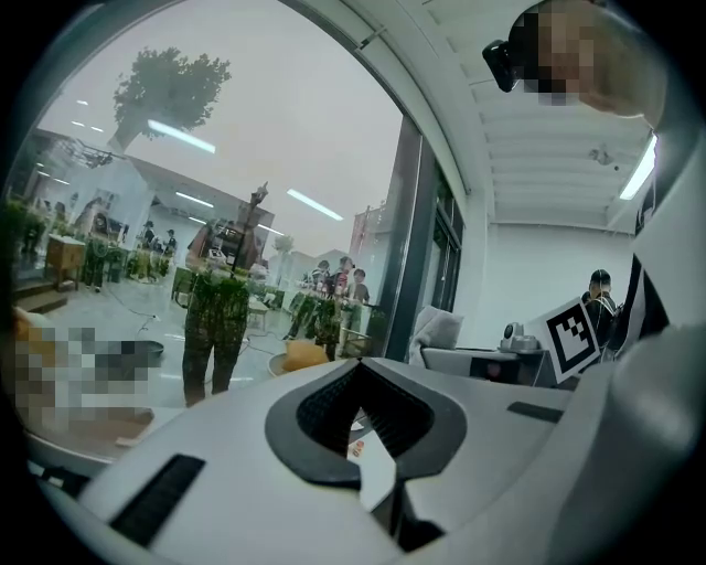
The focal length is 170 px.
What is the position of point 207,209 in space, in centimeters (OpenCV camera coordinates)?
(-52.9, -25.1, 45.9)

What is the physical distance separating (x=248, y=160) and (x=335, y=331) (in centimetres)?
84.2

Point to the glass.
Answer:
[166,220]

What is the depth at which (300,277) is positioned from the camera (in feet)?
2.331

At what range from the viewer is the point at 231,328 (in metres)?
0.479

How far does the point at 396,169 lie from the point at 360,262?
0.756 m

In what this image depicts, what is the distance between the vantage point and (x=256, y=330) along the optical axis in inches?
22.08

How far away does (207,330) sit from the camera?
0.419 meters

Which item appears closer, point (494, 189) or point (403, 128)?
point (403, 128)

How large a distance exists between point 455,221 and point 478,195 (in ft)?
2.081

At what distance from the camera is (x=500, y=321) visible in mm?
1935

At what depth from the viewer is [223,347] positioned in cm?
45.5

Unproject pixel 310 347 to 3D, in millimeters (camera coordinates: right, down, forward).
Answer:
(-196, 305, 695)

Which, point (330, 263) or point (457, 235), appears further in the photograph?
point (457, 235)

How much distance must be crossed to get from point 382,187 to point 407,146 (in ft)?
1.596

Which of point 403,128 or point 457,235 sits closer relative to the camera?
point 403,128

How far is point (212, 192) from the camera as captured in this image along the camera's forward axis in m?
0.457

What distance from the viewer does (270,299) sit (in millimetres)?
617
